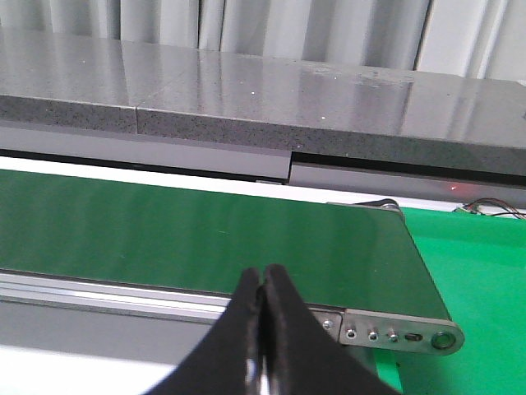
A horizontal scan of the image sees the aluminium rail at 124,290 before the green belt at 205,239. At which edge, right or left, does the scan finish? Answer: right
Knock the green belt at 205,239 into the aluminium rail at 124,290: which way does the aluminium rail at 124,290 go on camera, right or left? Answer: left
